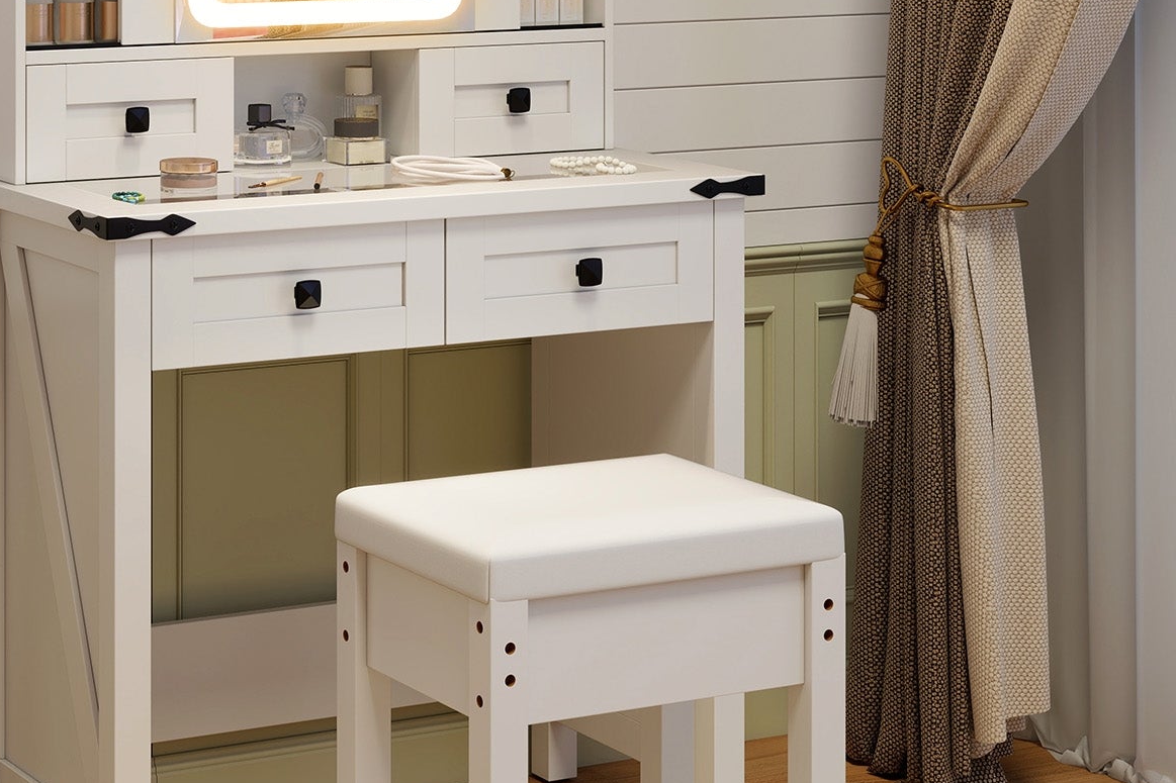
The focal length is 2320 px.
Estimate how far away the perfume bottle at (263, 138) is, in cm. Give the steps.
Edges: (263, 102), (263, 165)
True size ≈ 8.6 cm
Apparent size = 165 - 102 = 63 px
Depth = focal length * true size / apparent size = 2320 * 8.6 / 63 = 316.7 cm
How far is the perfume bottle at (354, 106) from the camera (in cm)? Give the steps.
Edges: (357, 65), (356, 138)
True size ≈ 10.3 cm
Apparent size = sqrt((357 - 356)^2 + (138 - 65)^2) = 73 px
Depth = focal length * true size / apparent size = 2320 * 10.3 / 73 = 327.3 cm
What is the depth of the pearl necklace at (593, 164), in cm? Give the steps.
Edges: (549, 167), (636, 165)
True size ≈ 11.7 cm
Apparent size = sqrt((636 - 549)^2 + (167 - 165)^2) = 87 px
Depth = focal length * true size / apparent size = 2320 * 11.7 / 87 = 312.0 cm
